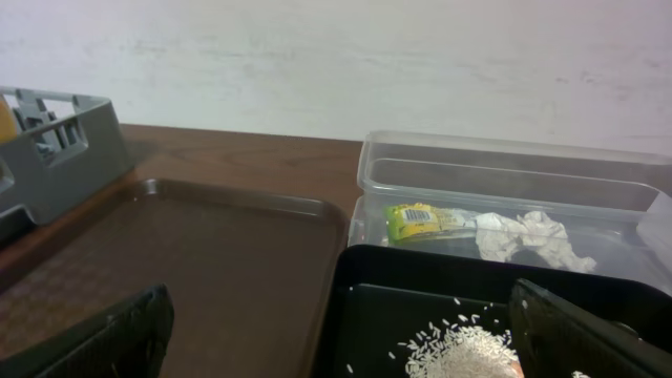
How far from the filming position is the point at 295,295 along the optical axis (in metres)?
0.307

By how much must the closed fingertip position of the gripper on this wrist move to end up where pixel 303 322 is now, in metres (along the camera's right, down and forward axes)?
(-0.024, 0.078, 0.187)

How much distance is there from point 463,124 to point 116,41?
0.615 m

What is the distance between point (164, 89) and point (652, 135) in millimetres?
834

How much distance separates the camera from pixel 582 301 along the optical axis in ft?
0.978

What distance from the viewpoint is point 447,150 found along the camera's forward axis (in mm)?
380

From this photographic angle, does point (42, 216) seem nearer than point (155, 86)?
Yes

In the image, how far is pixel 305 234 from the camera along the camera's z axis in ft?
1.254

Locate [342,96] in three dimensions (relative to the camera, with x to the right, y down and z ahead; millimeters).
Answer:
(17, -155, 581)

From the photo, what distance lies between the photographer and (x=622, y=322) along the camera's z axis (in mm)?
292

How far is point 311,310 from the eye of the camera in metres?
0.293

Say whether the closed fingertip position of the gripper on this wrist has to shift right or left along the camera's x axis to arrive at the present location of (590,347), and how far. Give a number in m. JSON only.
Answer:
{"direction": "right", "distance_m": 0.049}

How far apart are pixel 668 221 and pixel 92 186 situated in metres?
0.639

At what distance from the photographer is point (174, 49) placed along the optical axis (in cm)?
57.8

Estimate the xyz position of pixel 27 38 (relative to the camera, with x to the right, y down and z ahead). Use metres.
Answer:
(-0.541, -0.264, 0.600)

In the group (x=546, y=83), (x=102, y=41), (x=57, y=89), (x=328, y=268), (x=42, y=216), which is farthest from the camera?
(x=57, y=89)

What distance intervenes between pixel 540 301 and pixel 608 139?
644 millimetres

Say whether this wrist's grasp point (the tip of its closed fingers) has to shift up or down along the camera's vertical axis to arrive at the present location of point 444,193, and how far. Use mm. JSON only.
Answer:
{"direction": "up", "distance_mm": 28}

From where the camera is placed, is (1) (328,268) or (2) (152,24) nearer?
(1) (328,268)

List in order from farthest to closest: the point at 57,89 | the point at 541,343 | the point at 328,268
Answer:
1. the point at 57,89
2. the point at 328,268
3. the point at 541,343

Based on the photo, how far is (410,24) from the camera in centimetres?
51.7

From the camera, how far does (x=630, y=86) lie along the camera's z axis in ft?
1.701

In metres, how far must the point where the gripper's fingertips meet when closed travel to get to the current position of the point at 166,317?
0.047

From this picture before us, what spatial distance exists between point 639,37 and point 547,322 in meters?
0.621

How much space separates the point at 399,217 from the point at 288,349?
0.556 feet

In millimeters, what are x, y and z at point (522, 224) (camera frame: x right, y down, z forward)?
(198, 39, 354)

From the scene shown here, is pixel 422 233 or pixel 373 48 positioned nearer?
pixel 422 233
